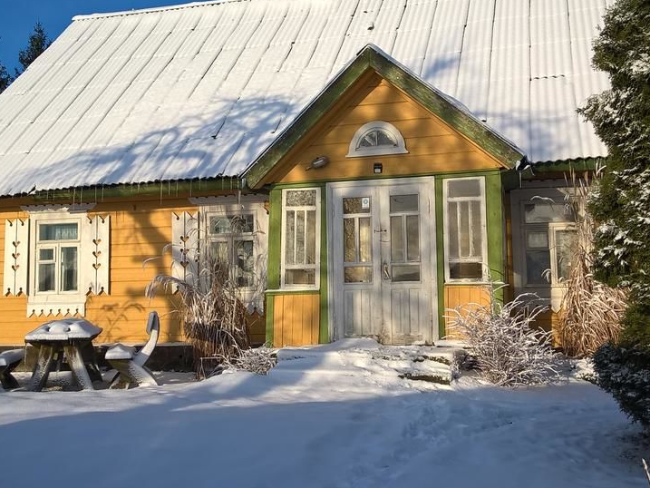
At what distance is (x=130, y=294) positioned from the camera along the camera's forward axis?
12.5 meters

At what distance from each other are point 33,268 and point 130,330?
2.06 m

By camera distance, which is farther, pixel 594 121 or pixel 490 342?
pixel 490 342

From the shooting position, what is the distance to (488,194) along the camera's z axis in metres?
9.73

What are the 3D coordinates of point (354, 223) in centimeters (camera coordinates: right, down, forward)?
(36, -26, 1023)

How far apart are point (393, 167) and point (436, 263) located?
1.31 m

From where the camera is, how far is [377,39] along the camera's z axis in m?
14.5

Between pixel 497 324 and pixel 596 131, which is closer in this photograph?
pixel 596 131

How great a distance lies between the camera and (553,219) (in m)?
11.0

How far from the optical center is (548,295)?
35.6 feet

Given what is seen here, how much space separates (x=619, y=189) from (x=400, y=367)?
3579 mm

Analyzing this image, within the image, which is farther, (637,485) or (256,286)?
(256,286)

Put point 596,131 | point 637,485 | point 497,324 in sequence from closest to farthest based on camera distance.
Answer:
point 637,485 → point 596,131 → point 497,324

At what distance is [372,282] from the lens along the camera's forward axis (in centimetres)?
1007

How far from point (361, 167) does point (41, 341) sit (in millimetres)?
4332

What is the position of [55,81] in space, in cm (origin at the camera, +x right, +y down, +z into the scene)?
(-534, -323, 1582)

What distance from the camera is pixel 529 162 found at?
10193 millimetres

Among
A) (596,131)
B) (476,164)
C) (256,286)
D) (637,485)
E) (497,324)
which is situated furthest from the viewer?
(256,286)

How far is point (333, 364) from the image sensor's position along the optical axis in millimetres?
8689

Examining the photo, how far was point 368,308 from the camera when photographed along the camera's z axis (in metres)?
10.0

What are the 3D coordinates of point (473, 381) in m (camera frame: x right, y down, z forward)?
(1.50, 1.39, 8.29)

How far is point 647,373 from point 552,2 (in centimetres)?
1082

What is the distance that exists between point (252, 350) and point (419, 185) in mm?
2865
